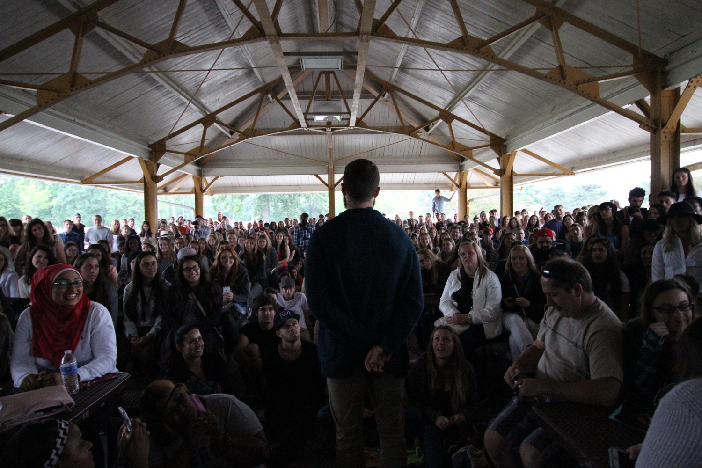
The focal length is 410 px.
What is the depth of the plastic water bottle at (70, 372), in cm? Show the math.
Edge pixels: (66, 350), (71, 394)
Physical size ≈ 22.0 cm
Size in pixels = √((71 − 66)² + (394 − 350)²) = 44 px
Depth = focal length × physical size ÷ size in pixels = 410 × 22.0 ÷ 44 = 205.0 cm
